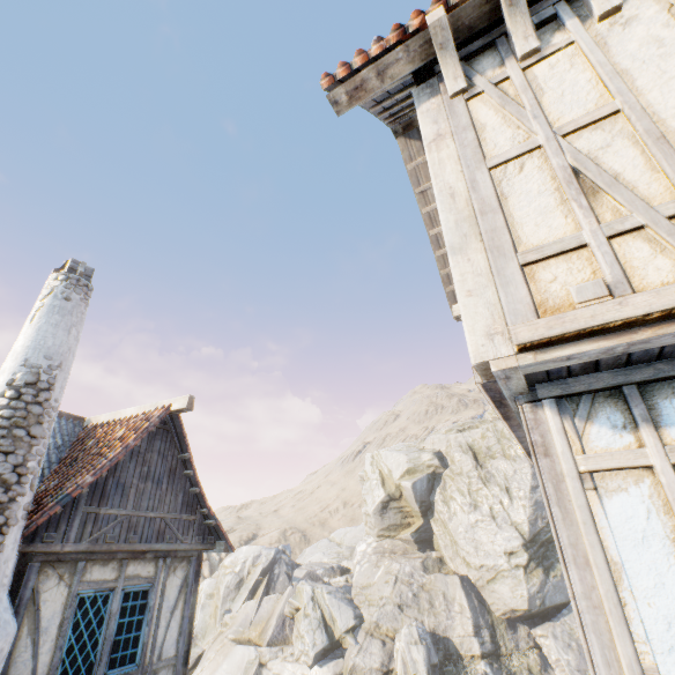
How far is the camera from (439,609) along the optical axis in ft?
86.7

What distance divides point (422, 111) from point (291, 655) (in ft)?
107

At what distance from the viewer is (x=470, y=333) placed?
91.1 inches

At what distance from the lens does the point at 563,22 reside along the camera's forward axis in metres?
2.96

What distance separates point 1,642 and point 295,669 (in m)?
26.7

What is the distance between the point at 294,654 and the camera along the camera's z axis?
25.1 m

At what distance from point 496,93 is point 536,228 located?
4.63ft

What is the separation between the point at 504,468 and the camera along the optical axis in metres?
30.7

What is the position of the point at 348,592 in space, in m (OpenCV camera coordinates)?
(0.87, 20.69, 29.66)

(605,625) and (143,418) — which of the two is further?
(143,418)

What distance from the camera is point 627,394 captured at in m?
2.20

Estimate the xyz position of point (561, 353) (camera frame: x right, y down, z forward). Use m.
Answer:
(1.21, 0.09, 2.02)

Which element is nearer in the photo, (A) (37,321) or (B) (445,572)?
(A) (37,321)

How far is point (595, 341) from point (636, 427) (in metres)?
0.64

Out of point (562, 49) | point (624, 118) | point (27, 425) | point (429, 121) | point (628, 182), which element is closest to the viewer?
point (628, 182)

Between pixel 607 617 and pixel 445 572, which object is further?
pixel 445 572

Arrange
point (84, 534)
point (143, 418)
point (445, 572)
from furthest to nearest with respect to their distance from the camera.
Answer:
point (445, 572), point (143, 418), point (84, 534)

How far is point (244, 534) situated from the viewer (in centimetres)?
5260

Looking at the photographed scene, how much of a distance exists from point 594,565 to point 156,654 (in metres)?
8.76

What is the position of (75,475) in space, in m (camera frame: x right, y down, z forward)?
(-4.86, 2.57, 6.74)

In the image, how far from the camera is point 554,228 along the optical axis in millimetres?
2289

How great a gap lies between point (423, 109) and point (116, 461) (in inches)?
294

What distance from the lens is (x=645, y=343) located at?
1.91 m
